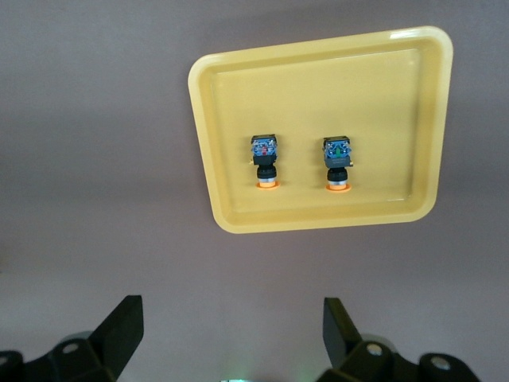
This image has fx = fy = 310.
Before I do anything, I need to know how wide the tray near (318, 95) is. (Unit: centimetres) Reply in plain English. Side to side, the width of the tray near (318, 95) is about 33.8 cm.
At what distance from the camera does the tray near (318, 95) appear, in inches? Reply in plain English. The estimated depth of the tray near (318, 95) from the camera is 16.9 in.
